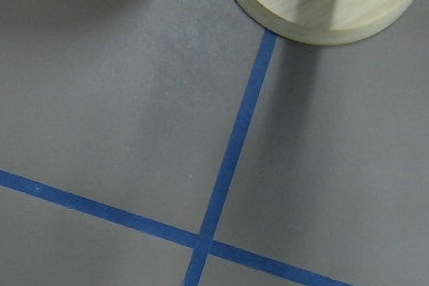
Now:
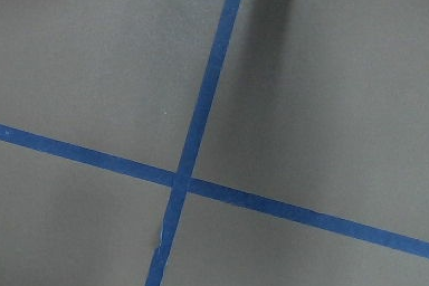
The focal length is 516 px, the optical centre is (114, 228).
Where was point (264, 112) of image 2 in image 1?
[285, 180]
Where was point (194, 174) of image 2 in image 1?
[216, 237]
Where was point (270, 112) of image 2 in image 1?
[291, 180]
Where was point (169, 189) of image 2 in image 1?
[190, 250]
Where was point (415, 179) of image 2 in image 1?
[428, 251]
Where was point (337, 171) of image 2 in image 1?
[354, 240]
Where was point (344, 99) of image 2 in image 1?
[363, 171]
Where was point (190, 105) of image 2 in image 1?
[214, 170]
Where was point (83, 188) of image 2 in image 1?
[107, 245]
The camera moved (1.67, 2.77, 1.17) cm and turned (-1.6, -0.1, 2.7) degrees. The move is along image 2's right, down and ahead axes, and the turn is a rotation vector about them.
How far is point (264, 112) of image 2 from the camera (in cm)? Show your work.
In image 1: (285, 180)
Lens distortion: small
Without the rotation = (285, 180) rotated by (1.6, 0.1, -2.7) degrees = (284, 157)
Disparity in y = 157 - 112 = 45 px
Pixels from centre = 157 - 228 = -71 px
Depth = (focal length · move down - pixels from centre · move ahead) / disparity = (516 · 2.77 - (-71) · 1.17) / 45 = (1429.32 - (-83.07)) / 45 = 1512.39 / 45 = 33.6 cm
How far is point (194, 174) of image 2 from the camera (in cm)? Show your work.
In image 1: (216, 237)
Lens distortion: small
Without the rotation = (216, 237) rotated by (1.6, 0.1, -2.7) degrees = (217, 218)
Disparity in y = 218 - 174 = 44 px
Pixels from centre = 218 - 228 = -10 px
Depth = (focal length · move down - pixels from centre · move ahead) / disparity = (516 · 2.77 - (-10) · 1.17) / 44 = (1429.32 - (-11.7)) / 44 = 1441.02 / 44 = 32.8 cm
